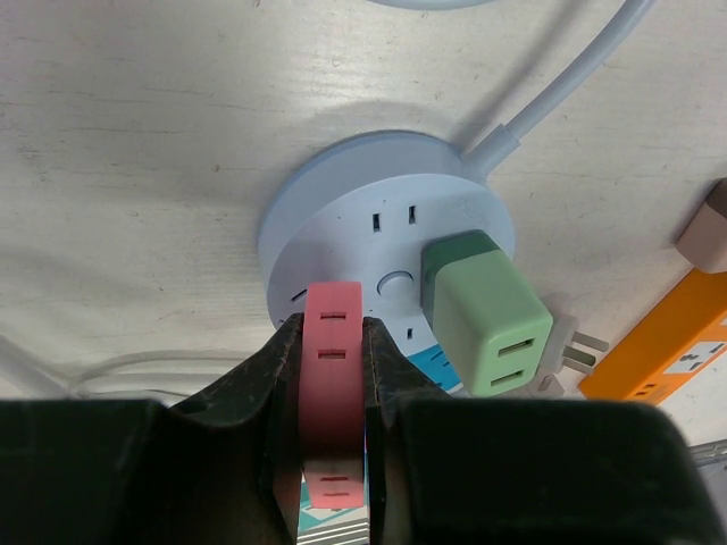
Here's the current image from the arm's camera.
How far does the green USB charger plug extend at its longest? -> about 5.9 centimetres
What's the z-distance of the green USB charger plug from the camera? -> about 13.6 centimetres
